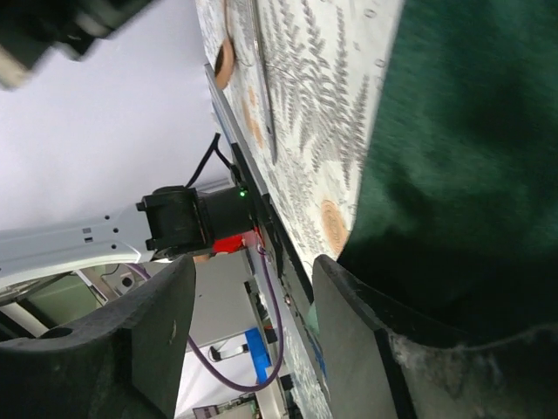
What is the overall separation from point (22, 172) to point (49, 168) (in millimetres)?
47

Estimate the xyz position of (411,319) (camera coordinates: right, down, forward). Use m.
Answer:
(0.028, 0.024, 0.083)

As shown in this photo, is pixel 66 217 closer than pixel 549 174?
No

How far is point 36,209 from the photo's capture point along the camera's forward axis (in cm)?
74.1

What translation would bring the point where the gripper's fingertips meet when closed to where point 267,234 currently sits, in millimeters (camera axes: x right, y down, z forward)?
(-4, 9, 290)

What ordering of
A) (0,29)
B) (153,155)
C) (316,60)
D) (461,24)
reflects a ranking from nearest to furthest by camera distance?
(0,29) → (461,24) → (316,60) → (153,155)

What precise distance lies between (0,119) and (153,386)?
0.694 m

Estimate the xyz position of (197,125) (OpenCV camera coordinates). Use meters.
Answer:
(-0.162, -0.166, 0.739)

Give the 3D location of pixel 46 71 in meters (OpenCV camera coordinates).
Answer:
(-0.367, -0.218, 0.570)

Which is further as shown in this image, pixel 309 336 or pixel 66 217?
pixel 66 217

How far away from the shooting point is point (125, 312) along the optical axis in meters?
0.084

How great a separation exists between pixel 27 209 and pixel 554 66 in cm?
86.8

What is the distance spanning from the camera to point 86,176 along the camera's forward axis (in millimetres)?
730

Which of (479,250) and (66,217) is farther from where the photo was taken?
(66,217)

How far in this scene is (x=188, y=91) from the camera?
0.680 m

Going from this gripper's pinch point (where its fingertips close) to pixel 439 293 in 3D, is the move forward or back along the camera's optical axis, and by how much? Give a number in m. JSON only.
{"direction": "back", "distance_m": 0.028}

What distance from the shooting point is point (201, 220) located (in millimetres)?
468

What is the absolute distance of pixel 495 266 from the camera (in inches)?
3.83

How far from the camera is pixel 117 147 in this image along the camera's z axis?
708 mm

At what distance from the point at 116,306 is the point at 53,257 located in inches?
13.62

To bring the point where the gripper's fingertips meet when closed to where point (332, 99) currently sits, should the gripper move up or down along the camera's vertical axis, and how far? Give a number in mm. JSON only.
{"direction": "up", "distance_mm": 69}

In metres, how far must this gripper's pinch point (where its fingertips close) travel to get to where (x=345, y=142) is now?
0.067

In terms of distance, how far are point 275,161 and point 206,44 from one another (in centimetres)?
32.0

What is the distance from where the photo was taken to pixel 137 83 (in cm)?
63.5

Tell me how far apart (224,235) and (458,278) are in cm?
38.8

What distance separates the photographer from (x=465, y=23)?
3.37 inches

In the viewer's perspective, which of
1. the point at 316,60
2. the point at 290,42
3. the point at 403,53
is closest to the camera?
the point at 403,53
